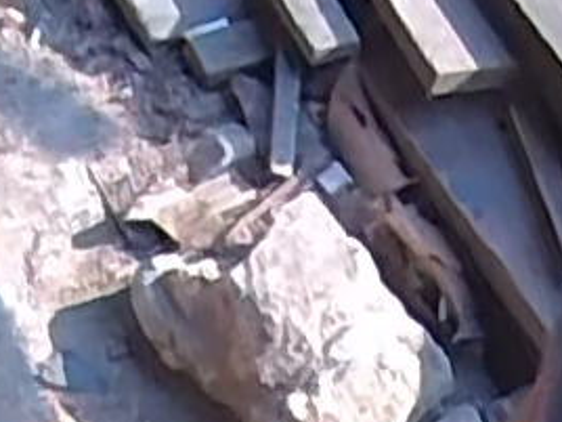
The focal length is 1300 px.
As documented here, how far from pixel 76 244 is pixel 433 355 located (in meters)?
0.232

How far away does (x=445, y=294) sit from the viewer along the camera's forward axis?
2.427 ft

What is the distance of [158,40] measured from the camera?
85.7cm

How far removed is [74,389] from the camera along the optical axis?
0.742m

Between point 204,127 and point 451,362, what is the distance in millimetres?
223

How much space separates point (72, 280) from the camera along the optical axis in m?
0.782

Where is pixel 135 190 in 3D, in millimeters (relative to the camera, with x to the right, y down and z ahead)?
(-91, -13, 816)

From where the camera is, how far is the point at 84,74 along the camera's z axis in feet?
2.859

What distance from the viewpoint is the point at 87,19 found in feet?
2.925

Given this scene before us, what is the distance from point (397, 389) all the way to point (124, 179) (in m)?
0.231

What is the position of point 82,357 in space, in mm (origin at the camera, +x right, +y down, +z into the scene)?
(-114, 84, 750)

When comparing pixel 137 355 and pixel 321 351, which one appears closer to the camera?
pixel 321 351

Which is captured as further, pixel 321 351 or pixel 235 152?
pixel 235 152

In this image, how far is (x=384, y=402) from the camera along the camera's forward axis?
694 mm

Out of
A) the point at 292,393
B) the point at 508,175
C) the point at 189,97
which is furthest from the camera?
the point at 189,97

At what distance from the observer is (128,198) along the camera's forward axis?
2.665ft

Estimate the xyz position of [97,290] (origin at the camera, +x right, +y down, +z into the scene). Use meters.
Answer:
(-0.109, 0.047, 0.777)

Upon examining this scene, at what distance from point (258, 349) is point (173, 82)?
0.760 feet

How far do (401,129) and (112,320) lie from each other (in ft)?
0.673

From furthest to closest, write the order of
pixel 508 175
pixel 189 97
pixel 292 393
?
pixel 189 97 → pixel 508 175 → pixel 292 393

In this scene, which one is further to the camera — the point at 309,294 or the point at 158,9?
the point at 158,9

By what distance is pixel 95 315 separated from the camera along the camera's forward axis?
0.762 metres

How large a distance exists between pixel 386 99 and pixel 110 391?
239mm
